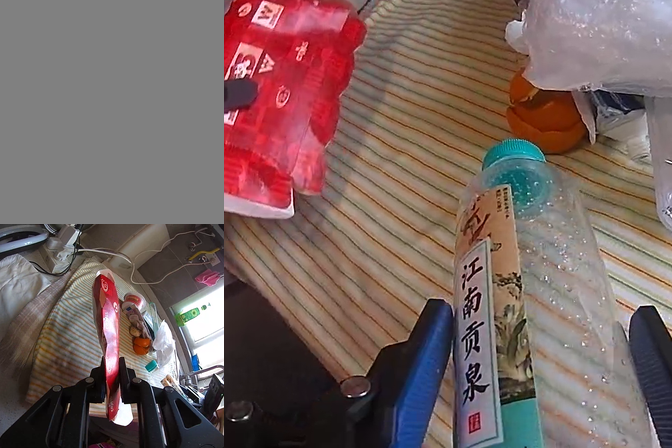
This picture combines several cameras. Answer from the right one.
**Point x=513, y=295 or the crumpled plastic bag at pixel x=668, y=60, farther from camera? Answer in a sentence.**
Between point x=513, y=295 and the crumpled plastic bag at pixel x=668, y=60, the object deeper in the scene is the crumpled plastic bag at pixel x=668, y=60.

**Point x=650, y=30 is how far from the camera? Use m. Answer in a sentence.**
In this image, the depth of point x=650, y=30 is roughly 0.151 m.

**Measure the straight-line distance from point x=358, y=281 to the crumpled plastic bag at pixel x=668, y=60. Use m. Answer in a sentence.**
The distance separating point x=358, y=281 and the crumpled plastic bag at pixel x=668, y=60 is roughly 0.203 m.

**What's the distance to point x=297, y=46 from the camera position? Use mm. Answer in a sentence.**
Point x=297, y=46 sits 239 mm from the camera.

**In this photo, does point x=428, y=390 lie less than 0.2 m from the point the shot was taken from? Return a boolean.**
true

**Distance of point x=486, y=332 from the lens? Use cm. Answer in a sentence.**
The range from the camera to point x=486, y=332 is 10.6 cm.

